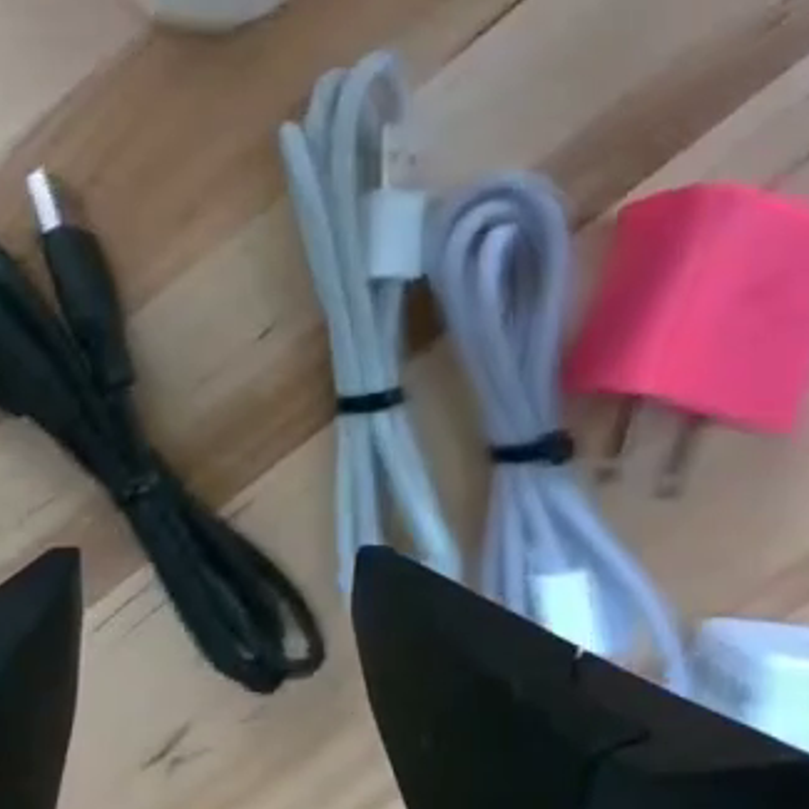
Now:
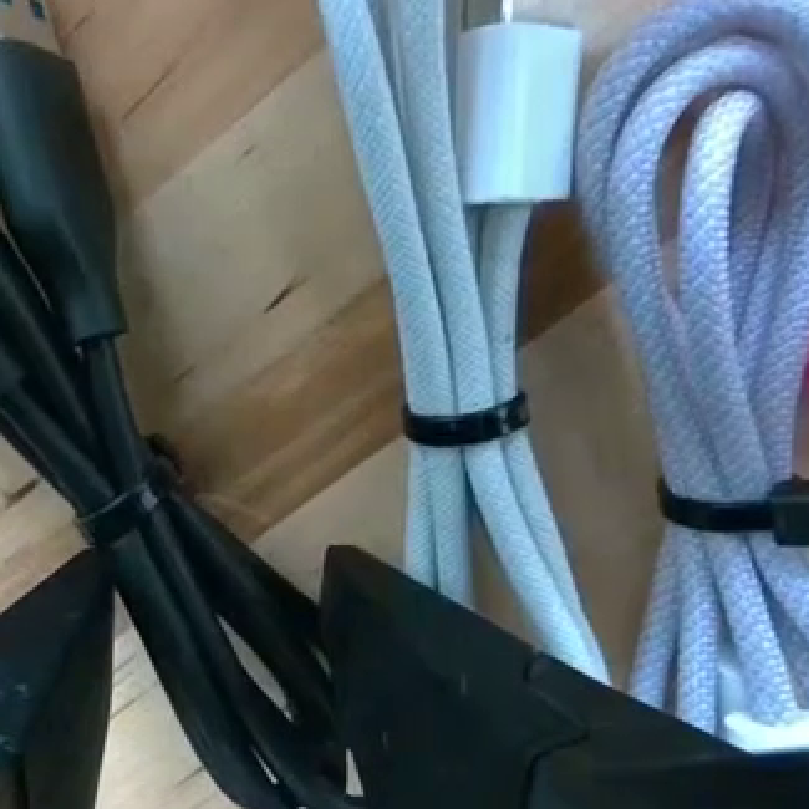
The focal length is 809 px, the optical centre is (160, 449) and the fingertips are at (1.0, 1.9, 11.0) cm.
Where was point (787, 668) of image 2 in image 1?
[559, 544]
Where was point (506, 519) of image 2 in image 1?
[395, 461]
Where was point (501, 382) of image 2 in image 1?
[389, 377]
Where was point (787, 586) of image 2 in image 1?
[553, 492]
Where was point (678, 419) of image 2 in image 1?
[492, 401]
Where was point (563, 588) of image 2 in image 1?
[431, 506]
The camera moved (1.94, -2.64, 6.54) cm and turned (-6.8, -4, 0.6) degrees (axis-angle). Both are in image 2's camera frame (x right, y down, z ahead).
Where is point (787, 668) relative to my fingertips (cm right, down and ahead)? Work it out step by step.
Match in image 1: (559, 544)
Lens distortion: small
With the camera's turn undone = (559, 544) rotated by (6.8, 4, -0.6) degrees = (629, 445)
Parallax in y = 445 − 668 = -223 px
Pixels from centre = 445 − 449 = -4 px
Depth = (focal length × move down − pixels from centre × move ahead) ÷ parallax = (809 × (-2.64) − (-4) × 6.54) ÷ (-223) = (-2135.76 − (-26.16)) ÷ (-223) = -2109.6 ÷ (-223) = 9.5 cm
Right of the camera = (x − centre x) × depth ÷ focal length = (787 − 160) × 9.5 ÷ 809 = 7.4 cm
Down from the camera = (y − centre y) × depth ÷ focal length = (668 − 449) × 9.5 ÷ 809 = 2.6 cm
Offset = (right, down, depth) − fingertips = (7.4, 2.6, 9.5) − (1.0, 1.9, 11.0) = (6.4, 0.7, -1.5) cm
Between the fingers? no
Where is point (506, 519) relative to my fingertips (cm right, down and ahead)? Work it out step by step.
Match in image 1: (395, 461)
Lens distortion: small
With the camera's turn undone = (395, 461) rotated by (6.8, 4, -0.6) degrees = (459, 361)
Parallax in y = 361 − 519 = -158 px
Pixels from centre = 361 − 449 = -88 px
Depth = (focal length × move down − pixels from centre × move ahead) ÷ parallax = (809 × (-2.64) − (-88) × 6.54) ÷ (-158) = (-2135.76 − (-575.52)) ÷ (-158) = -1560.24 ÷ (-158) = 9.9 cm
Right of the camera = (x − centre x) × depth ÷ focal length = (506 − 160) × 9.9 ÷ 809 = 4.2 cm
Down from the camera = (y − centre y) × depth ÷ focal length = (519 − 449) × 9.9 ÷ 809 = 0.9 cm
Offset = (right, down, depth) − fingertips = (4.2, 0.9, 9.9) − (1.0, 1.9, 11.0) = (3.2, -1.0, -1.1) cm
Between the fingers? maybe
